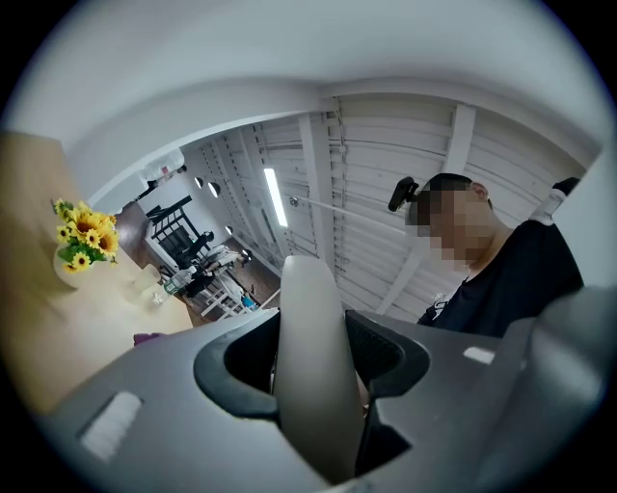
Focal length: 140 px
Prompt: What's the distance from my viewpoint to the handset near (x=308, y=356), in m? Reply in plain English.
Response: The camera is 0.07 meters from the handset near (x=308, y=356).

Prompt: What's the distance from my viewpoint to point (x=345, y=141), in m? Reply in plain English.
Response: The camera is 1.72 meters from point (x=345, y=141).

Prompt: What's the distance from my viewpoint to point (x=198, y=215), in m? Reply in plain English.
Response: The camera is 4.93 meters from point (x=198, y=215).

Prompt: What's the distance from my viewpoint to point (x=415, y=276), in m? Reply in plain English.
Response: The camera is 2.21 meters from point (x=415, y=276).

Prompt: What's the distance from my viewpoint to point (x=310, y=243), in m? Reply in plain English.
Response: The camera is 3.90 meters from point (x=310, y=243).

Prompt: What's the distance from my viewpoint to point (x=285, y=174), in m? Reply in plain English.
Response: The camera is 2.95 meters from point (x=285, y=174).

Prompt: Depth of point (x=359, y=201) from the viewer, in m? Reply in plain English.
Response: It's about 2.19 meters away.

